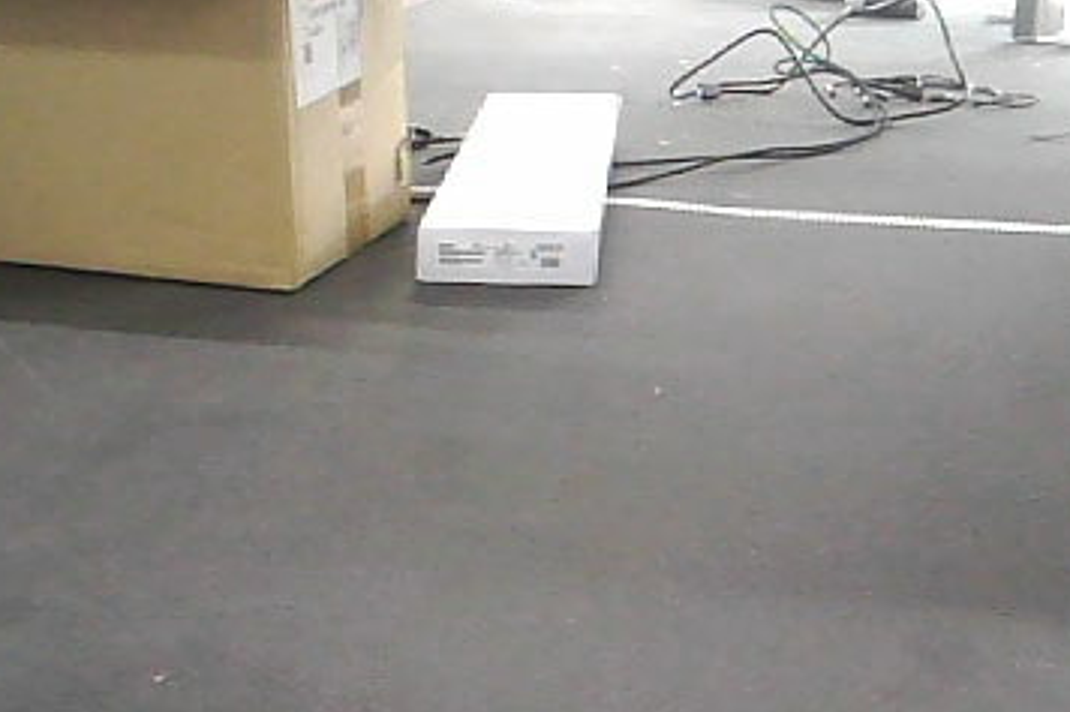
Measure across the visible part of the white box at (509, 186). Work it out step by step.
Physical span ≈ 13.4 cm
Endpoints: (442, 184), (604, 191)
Span in pixels = √((604 − 442)² + (191 − 184)²) = 162 px
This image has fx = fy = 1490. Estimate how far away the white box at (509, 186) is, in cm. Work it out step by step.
Depth = focal length × physical span ÷ span in pixels = 1490 × 13.4 ÷ 162 = 123.2 cm
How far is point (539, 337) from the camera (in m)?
1.04
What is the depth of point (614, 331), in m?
1.05
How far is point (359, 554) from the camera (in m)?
0.73
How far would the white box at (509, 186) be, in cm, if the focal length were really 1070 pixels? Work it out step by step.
Depth = focal length × physical span ÷ span in pixels = 1070 × 13.4 ÷ 162 = 88.5 cm
